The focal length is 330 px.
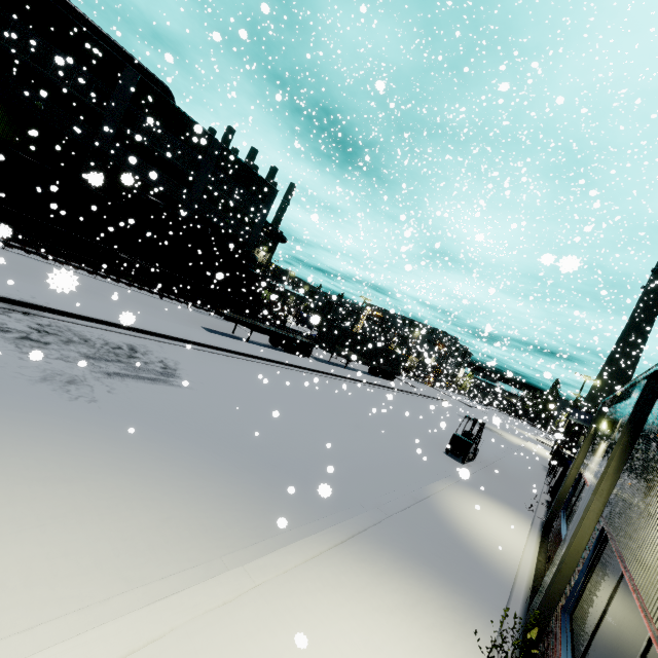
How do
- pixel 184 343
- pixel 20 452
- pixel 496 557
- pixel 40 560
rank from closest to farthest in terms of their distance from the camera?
pixel 40 560 < pixel 20 452 < pixel 496 557 < pixel 184 343

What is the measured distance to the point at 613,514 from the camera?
480cm

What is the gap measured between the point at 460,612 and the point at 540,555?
19.3 ft

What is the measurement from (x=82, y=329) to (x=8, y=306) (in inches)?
76.8

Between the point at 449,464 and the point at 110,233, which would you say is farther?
the point at 110,233

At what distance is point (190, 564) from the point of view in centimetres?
441

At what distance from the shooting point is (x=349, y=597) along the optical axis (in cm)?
471

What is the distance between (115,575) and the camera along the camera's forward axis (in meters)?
3.86

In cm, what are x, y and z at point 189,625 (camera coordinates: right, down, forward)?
(-144, 307, 341)

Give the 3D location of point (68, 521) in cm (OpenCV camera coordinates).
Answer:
(-336, 248, 424)

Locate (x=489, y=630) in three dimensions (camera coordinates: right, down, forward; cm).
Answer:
(261, 489, 534)

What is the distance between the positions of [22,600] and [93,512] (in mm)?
1336

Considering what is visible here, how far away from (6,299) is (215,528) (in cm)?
1050

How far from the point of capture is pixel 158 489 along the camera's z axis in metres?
5.50

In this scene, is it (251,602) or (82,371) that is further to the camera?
(82,371)

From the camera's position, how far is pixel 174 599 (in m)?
3.58

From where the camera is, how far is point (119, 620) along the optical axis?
3.16m

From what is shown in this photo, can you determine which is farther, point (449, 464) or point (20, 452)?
point (449, 464)

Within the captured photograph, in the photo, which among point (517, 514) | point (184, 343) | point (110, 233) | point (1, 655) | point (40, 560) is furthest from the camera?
point (110, 233)

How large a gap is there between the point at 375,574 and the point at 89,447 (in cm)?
534

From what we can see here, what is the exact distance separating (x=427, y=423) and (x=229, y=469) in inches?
769

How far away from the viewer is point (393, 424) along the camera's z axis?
727 inches

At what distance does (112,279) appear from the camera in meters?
21.7
